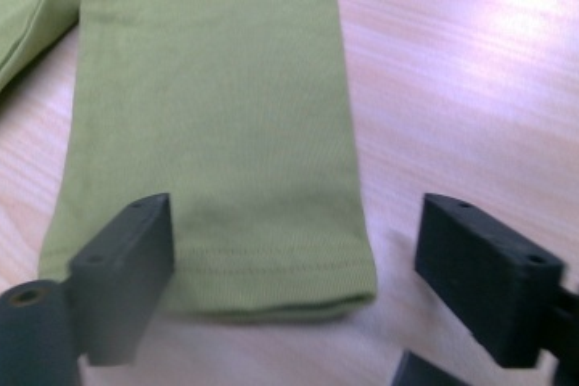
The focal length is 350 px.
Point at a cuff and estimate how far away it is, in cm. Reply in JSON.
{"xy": [245, 282], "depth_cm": 10.7}
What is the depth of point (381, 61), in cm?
14.5
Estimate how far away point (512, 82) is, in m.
0.137
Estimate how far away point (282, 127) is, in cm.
13.3
